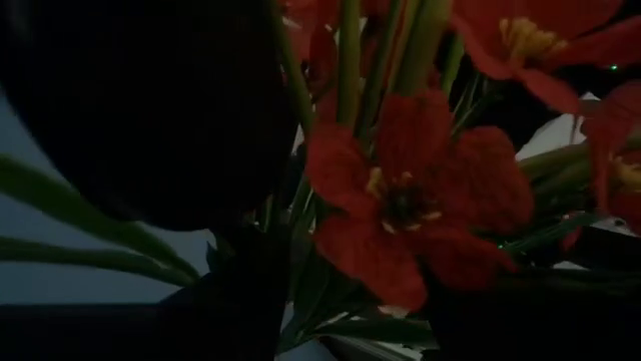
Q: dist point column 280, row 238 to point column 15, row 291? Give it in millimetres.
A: 303 mm.
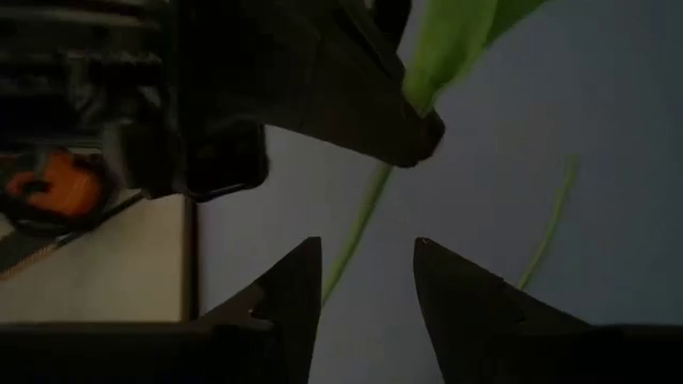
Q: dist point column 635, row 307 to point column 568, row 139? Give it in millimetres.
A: 150 mm.
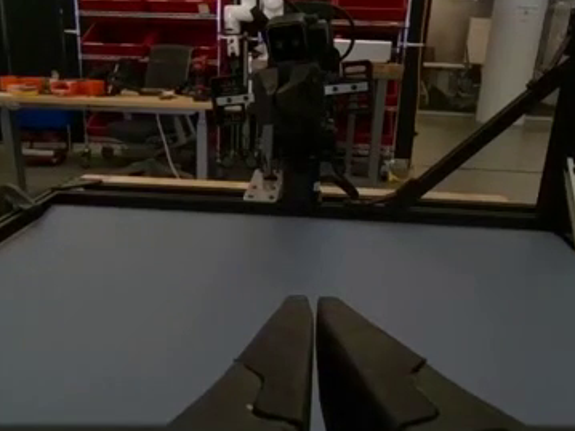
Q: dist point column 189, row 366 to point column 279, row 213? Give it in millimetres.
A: 401 mm.
